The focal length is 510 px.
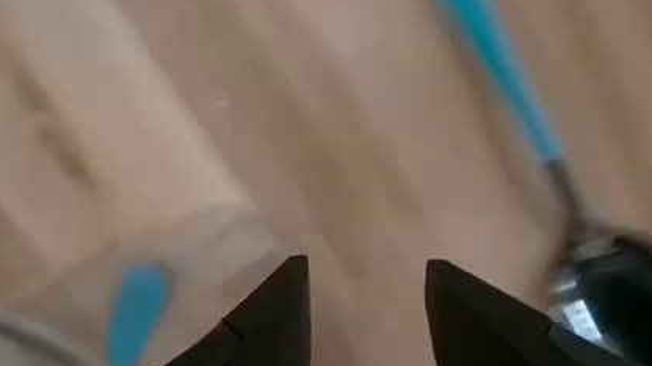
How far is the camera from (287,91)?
16.9cm

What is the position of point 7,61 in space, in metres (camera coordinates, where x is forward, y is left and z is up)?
(0.188, 0.118, 0.045)

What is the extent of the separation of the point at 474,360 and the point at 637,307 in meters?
0.109

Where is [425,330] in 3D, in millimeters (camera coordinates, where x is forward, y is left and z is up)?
(178, -35, -53)

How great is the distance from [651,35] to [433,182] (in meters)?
0.075

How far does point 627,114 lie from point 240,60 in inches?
4.80

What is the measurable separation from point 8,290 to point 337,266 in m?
0.142

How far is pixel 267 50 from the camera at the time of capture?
0.548 ft

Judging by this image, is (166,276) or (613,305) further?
(166,276)

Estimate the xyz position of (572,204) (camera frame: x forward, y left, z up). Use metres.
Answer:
(0.158, -0.078, -0.007)

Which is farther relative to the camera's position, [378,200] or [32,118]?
[32,118]

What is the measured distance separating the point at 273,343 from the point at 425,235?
111mm

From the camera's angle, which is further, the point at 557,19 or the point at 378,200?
the point at 378,200

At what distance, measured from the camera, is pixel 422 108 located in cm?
16.1

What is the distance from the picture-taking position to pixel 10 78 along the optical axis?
18.9 cm

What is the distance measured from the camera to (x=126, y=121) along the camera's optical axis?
18.3cm

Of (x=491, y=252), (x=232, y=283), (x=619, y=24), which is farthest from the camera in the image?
(x=232, y=283)

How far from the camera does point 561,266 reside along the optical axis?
0.163 metres

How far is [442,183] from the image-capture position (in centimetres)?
16.5

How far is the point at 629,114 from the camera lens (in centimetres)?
14.9

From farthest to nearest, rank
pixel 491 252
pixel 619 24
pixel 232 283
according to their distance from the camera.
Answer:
pixel 232 283, pixel 491 252, pixel 619 24

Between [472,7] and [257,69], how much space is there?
0.231 feet

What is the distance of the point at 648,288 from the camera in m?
0.155
